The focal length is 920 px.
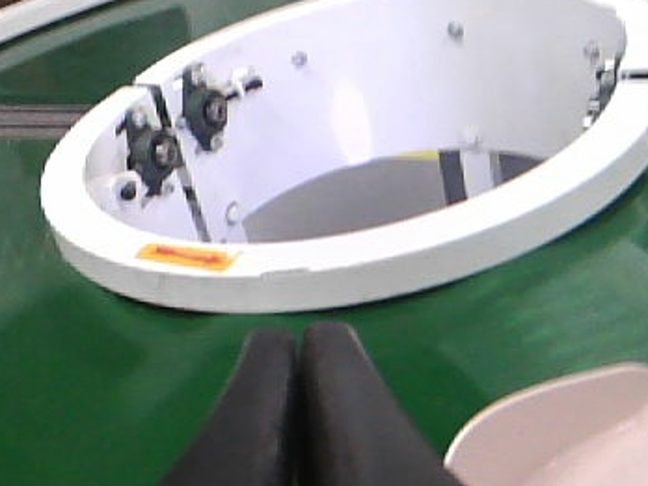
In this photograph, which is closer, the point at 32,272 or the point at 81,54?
the point at 32,272

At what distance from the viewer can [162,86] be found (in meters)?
1.00

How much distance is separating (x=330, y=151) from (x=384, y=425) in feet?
3.58

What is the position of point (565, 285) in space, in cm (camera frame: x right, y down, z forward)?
(15.2, 2.6, 59.2)

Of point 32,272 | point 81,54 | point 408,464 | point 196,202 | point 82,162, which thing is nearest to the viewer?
point 408,464

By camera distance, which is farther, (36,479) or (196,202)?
(196,202)

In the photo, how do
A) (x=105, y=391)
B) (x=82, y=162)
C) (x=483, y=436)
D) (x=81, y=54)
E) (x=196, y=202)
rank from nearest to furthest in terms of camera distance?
(x=483, y=436) → (x=105, y=391) → (x=82, y=162) → (x=196, y=202) → (x=81, y=54)

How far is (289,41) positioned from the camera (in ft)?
3.65

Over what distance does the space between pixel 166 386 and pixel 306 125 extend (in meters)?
0.61

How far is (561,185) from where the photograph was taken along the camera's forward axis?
629mm

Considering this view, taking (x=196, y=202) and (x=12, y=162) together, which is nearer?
(x=12, y=162)

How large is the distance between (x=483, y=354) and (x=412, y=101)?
648 mm

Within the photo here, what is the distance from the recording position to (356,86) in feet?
3.77

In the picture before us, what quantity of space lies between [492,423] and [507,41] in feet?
2.31

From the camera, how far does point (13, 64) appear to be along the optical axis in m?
1.32

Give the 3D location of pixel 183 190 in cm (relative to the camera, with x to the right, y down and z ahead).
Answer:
(-15.9, -5.9, 103.3)

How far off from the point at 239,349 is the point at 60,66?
2.625ft

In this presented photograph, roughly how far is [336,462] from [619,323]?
49.8cm

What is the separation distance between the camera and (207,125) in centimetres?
104.8

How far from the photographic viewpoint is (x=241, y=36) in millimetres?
1090

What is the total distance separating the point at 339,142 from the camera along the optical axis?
117.3cm

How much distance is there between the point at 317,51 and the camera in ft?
3.69

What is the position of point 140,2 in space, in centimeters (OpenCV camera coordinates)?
(-30.3, -39.6, 148.3)
